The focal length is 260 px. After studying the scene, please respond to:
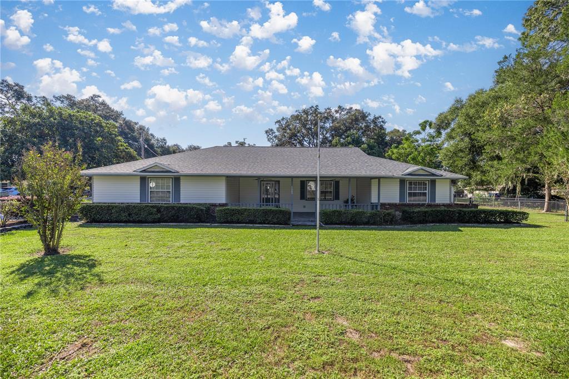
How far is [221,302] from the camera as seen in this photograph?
4.21m

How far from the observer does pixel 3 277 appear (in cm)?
511

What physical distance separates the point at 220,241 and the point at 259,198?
6627 millimetres

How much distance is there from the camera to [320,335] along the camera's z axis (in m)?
3.35

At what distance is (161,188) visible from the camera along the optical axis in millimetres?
13930

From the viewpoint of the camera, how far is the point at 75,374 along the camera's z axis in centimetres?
269

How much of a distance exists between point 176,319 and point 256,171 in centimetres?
1056

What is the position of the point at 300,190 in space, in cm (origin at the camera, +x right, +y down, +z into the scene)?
(103, 5, 1617)

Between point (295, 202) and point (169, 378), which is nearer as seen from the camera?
point (169, 378)

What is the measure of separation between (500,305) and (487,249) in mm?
4499

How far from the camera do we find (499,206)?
883 inches

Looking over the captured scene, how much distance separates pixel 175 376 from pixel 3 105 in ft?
140

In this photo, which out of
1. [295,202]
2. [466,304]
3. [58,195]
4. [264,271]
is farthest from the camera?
[295,202]

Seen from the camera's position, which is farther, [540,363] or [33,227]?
[33,227]

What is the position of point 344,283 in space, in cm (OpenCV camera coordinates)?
(118, 183, 504)

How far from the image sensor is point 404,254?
715 centimetres

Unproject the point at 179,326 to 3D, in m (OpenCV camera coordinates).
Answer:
(-1.43, 1.87, 3.50)

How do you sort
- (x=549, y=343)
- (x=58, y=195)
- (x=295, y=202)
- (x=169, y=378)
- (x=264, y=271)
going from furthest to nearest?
(x=295, y=202) > (x=58, y=195) > (x=264, y=271) > (x=549, y=343) > (x=169, y=378)

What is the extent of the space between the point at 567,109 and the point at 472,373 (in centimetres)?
1899

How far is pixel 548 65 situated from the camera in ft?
61.5

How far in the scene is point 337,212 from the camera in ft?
40.0

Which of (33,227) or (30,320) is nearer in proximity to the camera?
(30,320)

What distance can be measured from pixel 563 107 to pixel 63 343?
22.1 meters
